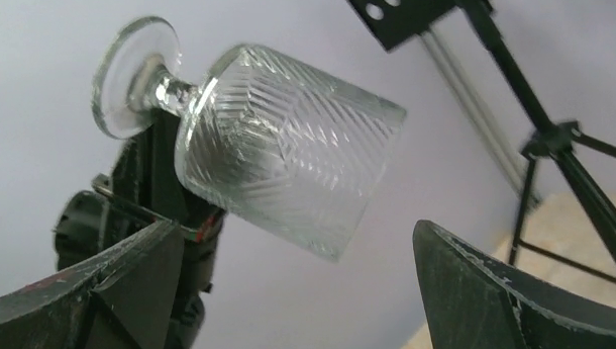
How far away from the viewer does the spot at pixel column 266, row 73 sit (centimeters)? Tell me briefly. Roughly 16.4 centimeters.
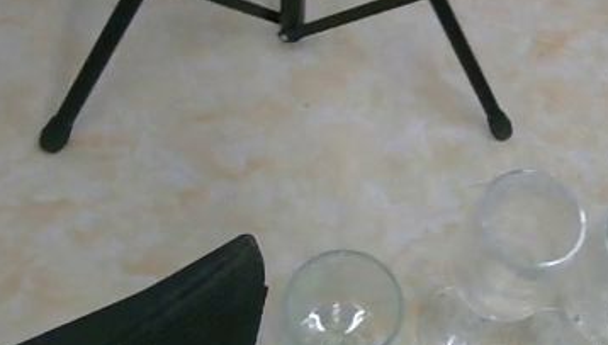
How far away from the viewer does the spot at pixel column 483, row 337 sit (centimeters)? Tell me briefly. Roughly 52.1 centimeters.
